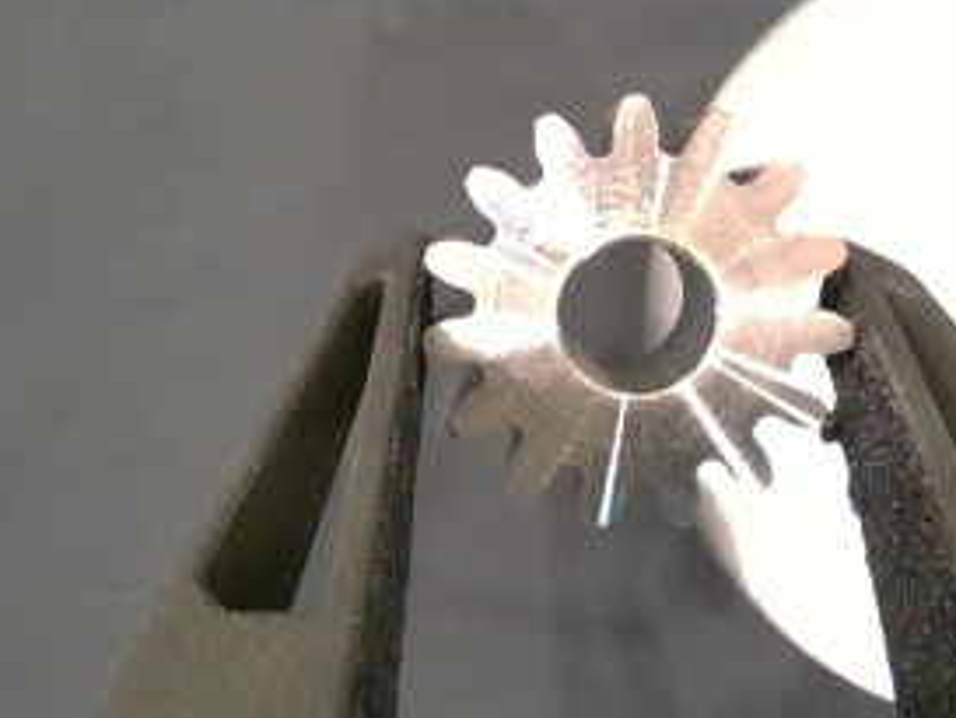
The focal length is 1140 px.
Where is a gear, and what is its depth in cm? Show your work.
Position in the image: (625, 429)
Opposite edges: (640, 96), (640, 481)
Size in the image = 481 − 96 = 385 px
Real size ≈ 3.7 cm
Depth = focal length × real size / size in the image = 1140 × 3.7 / 385 = 11.0 cm
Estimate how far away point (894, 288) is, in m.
0.11
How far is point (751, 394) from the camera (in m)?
0.11
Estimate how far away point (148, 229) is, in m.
0.19
